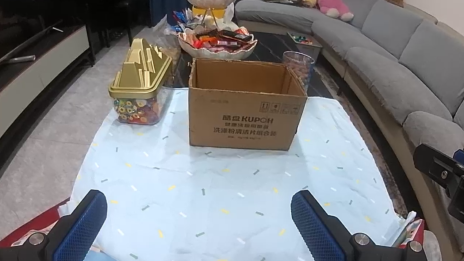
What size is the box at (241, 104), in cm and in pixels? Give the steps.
Real size ~ 22.9 cm
Endpoints: (188, 101), (304, 108)
Size in the image = sqrt((304 - 188)**2 + (108 - 101)**2) = 116 px
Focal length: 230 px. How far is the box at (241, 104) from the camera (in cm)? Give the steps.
Depth = focal length * real size / size in the image = 230 * 22.9 / 116 = 45.4 cm
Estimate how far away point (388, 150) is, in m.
0.97
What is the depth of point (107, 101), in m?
1.37
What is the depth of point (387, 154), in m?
0.96
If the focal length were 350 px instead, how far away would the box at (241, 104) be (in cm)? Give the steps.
Depth = focal length * real size / size in the image = 350 * 22.9 / 116 = 69.1 cm
